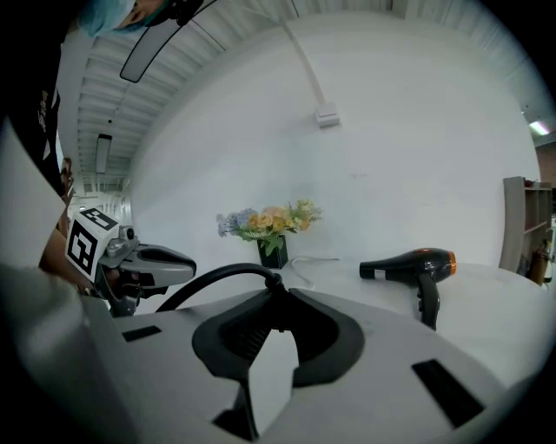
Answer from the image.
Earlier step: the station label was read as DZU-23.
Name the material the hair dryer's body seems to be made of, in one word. plastic
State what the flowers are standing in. a dark vase
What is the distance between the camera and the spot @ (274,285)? about 10.3 centimeters
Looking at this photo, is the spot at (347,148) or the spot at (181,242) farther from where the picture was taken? the spot at (181,242)
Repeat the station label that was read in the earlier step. The station label was DZU-23.
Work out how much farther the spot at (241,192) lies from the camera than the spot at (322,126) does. about 18.7 centimeters
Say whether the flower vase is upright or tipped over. upright
